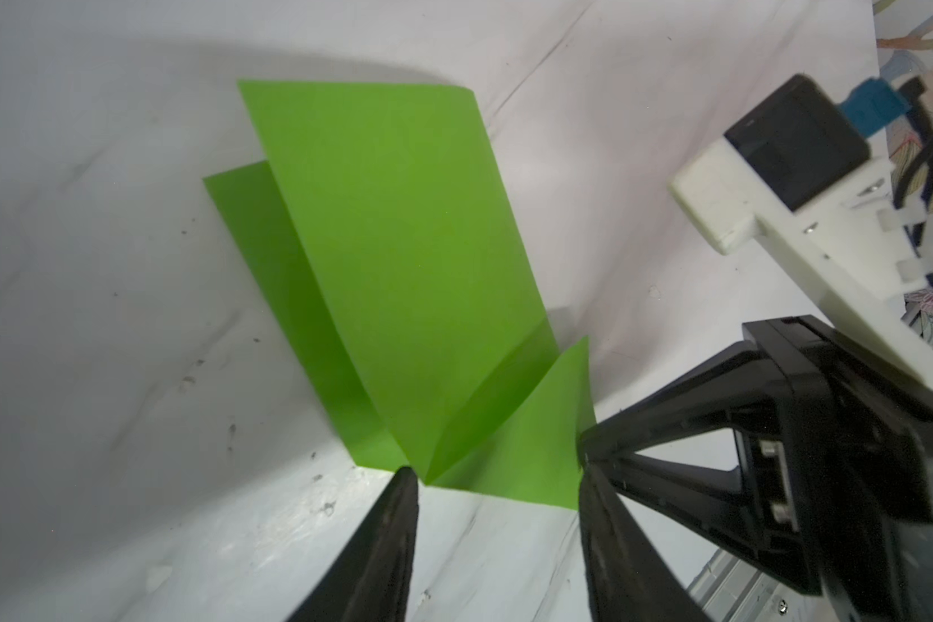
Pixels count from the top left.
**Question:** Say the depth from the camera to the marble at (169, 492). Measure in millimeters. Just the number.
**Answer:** 110

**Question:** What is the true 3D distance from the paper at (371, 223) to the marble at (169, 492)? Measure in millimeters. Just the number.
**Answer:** 94

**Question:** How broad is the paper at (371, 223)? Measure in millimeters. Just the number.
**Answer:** 97

